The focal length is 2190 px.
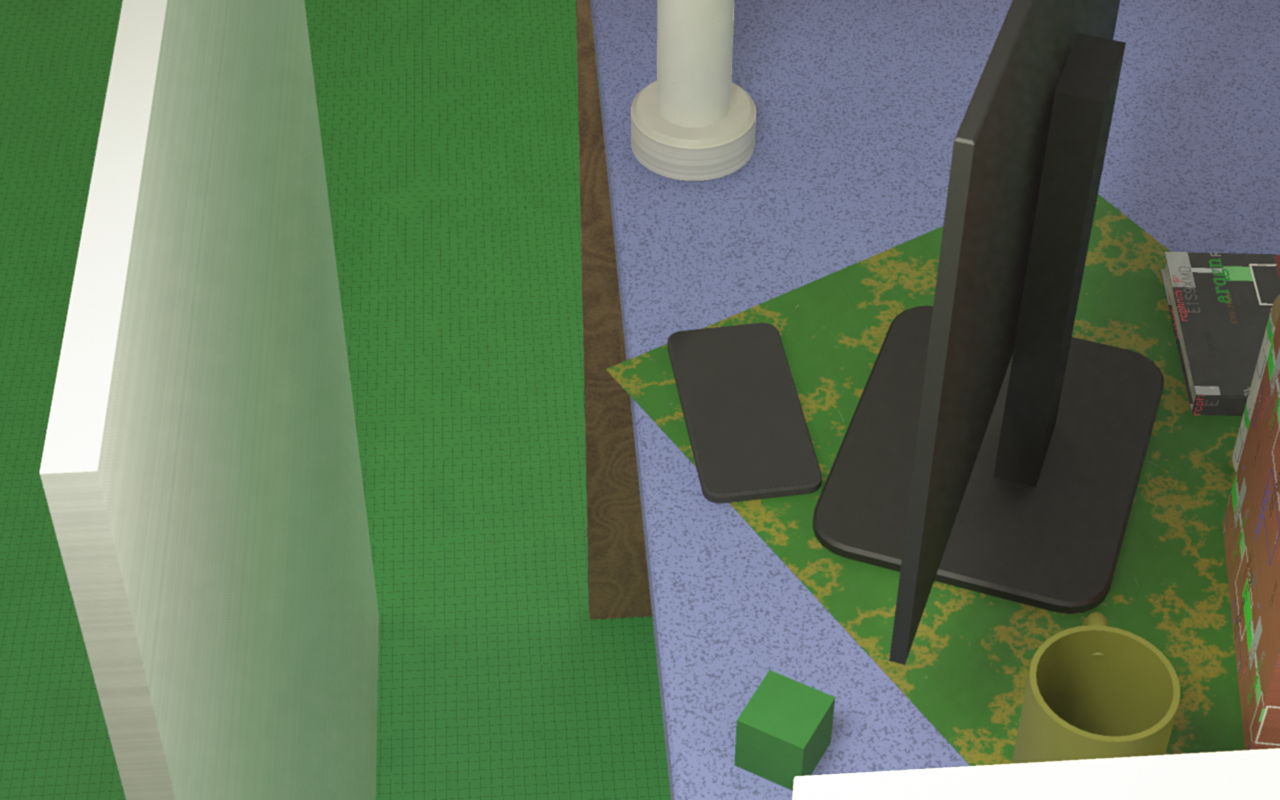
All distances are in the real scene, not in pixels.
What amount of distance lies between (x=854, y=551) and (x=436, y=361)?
1.295m

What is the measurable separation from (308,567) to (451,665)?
2.131 ft

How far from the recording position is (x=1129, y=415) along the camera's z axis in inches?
51.34

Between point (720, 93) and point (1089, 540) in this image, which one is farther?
point (720, 93)

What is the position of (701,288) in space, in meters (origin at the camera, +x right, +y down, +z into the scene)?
(0.039, -0.071, 1.403)

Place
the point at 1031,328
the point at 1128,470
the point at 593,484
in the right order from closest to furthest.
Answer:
the point at 1031,328 → the point at 1128,470 → the point at 593,484

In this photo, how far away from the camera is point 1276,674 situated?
3.553ft

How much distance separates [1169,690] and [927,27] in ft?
2.338

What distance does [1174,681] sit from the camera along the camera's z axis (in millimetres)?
1033

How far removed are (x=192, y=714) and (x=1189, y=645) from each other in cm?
54.1

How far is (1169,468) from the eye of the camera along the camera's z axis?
1286mm

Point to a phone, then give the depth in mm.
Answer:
[743, 413], 1307 mm

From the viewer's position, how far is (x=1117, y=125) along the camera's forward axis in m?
1.531

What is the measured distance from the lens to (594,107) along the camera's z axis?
1761mm

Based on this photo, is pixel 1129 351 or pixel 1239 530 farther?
pixel 1129 351

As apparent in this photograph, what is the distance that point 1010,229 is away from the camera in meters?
1.046

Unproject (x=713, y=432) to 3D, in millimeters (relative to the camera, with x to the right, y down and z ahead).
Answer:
(43, 19, 1295)

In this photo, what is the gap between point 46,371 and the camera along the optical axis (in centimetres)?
245.3

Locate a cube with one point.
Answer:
[783,730]
